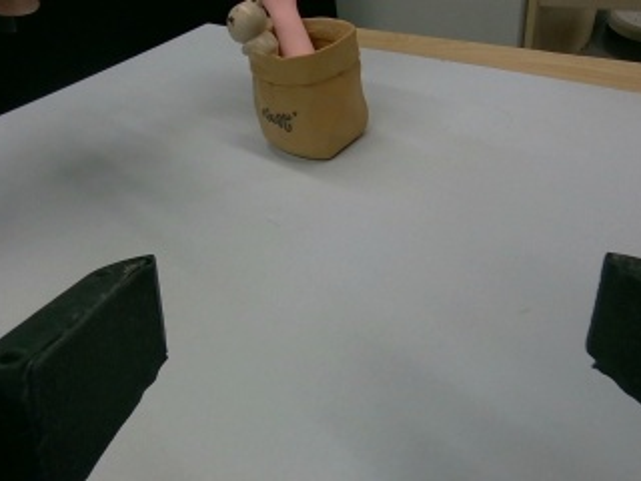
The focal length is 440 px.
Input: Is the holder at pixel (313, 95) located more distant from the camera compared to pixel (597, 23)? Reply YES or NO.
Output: NO
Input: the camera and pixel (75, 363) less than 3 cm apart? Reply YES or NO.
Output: NO
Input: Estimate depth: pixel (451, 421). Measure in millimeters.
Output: Roughly 162 mm.
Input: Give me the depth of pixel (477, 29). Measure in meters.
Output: 1.355 m.
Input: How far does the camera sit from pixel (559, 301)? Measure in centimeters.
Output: It's about 19.1 cm away.
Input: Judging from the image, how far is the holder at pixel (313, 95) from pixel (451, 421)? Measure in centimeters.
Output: The distance is about 20.9 cm.
